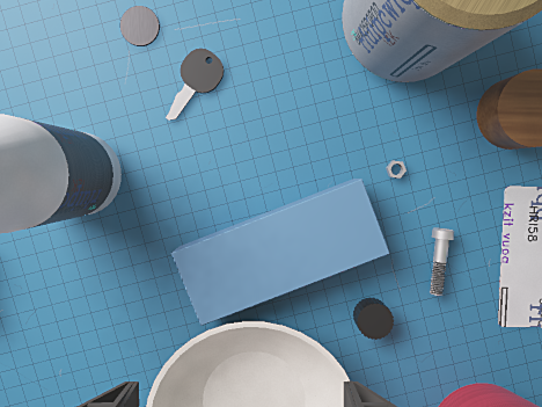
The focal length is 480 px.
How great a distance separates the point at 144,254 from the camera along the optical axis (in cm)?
28.9

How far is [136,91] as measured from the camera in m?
0.28

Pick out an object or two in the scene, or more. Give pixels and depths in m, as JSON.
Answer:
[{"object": "bolt", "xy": [440, 259], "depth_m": 0.280}, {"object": "key", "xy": [197, 78], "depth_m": 0.279}, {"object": "bowl", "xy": [249, 385], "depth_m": 0.290}, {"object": "coin", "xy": [139, 26], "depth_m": 0.279}, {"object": "nut", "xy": [402, 169], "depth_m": 0.282}, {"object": "cap", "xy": [373, 318], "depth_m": 0.278}]

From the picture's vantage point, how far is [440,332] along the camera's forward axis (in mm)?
293

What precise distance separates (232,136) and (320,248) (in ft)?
0.28

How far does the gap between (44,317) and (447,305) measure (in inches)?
9.75

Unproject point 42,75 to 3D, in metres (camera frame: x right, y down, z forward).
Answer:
(-0.135, -0.075, 0.282)

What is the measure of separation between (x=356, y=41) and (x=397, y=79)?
0.112 ft

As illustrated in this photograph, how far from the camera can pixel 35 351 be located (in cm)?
29.2

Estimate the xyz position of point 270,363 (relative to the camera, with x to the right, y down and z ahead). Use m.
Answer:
(0.000, 0.098, 0.289)

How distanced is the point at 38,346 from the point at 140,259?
8.4 cm

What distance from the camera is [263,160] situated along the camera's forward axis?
28.6 cm

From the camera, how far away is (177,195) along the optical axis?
287 mm

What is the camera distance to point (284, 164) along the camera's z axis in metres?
0.29

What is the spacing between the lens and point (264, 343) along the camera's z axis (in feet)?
0.93
